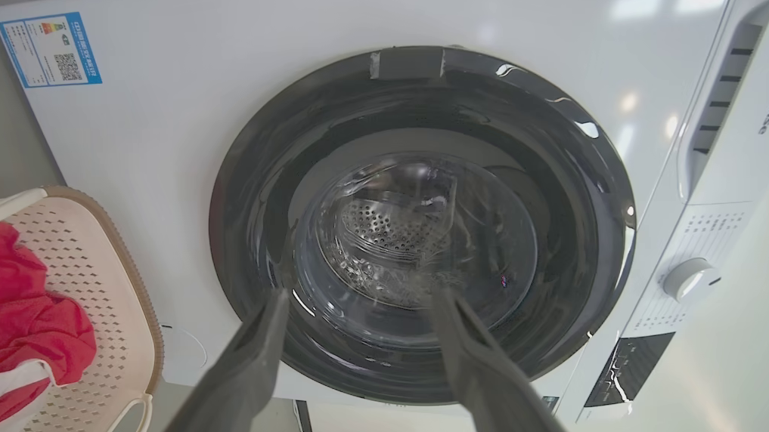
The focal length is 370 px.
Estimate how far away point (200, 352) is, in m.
0.595
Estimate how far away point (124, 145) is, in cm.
42.1
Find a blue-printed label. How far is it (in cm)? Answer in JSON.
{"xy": [45, 41], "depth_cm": 37.3}
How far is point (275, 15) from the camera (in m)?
0.332
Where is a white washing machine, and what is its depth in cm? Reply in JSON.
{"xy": [368, 144], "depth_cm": 38.3}
